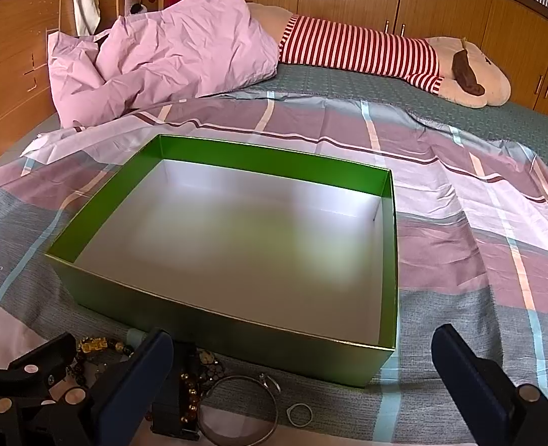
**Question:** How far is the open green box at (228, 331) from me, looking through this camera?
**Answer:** That's 7.5 inches.

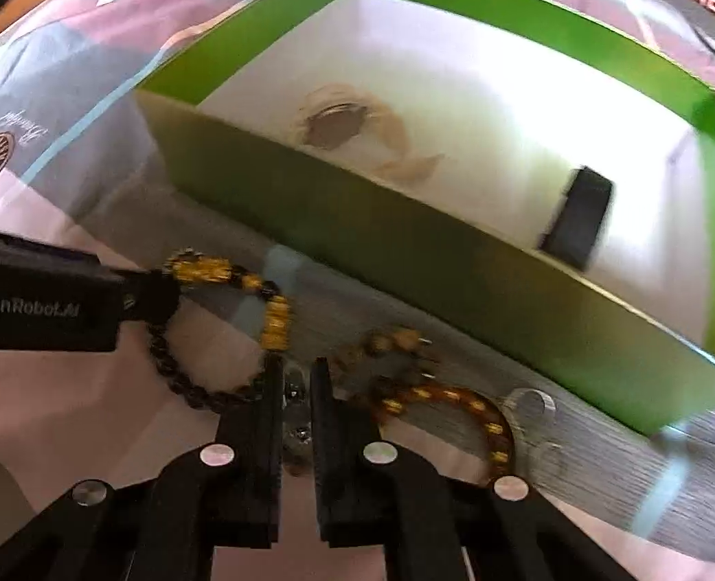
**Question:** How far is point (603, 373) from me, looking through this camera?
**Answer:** That's 5.5 inches.

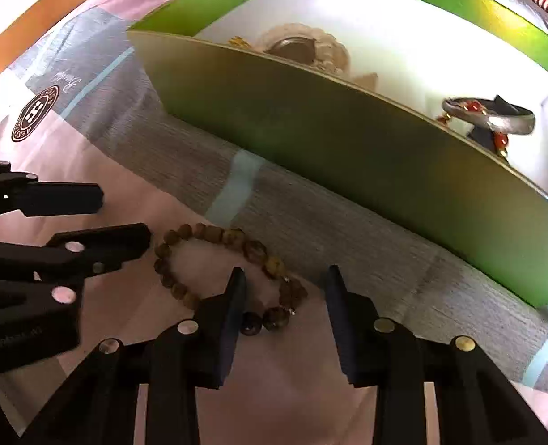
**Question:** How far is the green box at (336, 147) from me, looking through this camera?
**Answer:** That's 4.0 inches.

